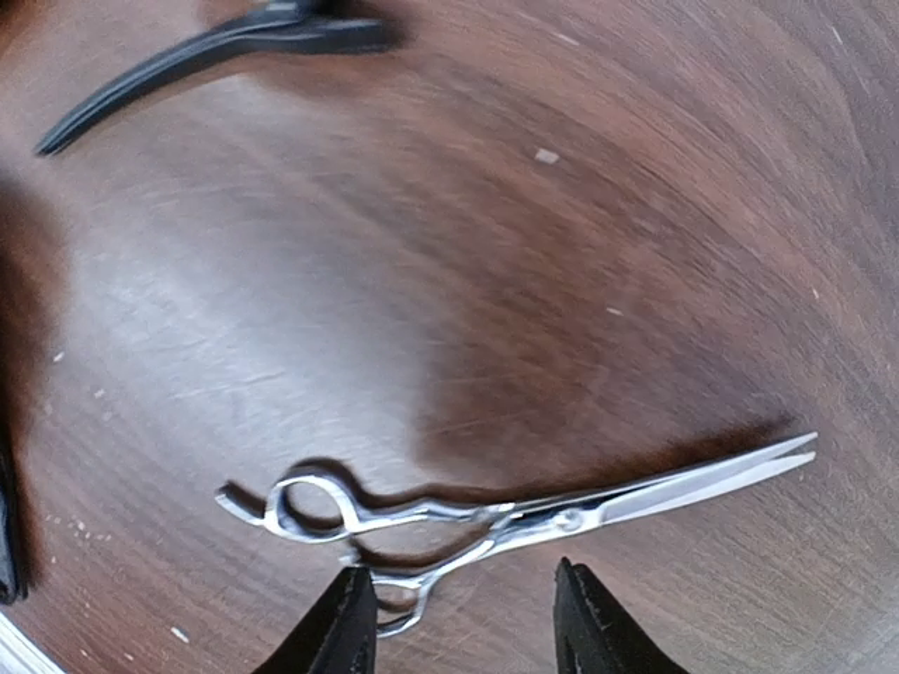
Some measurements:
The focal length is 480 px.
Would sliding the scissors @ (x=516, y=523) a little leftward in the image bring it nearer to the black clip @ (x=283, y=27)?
Yes
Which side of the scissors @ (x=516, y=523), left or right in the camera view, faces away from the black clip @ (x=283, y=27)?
Right
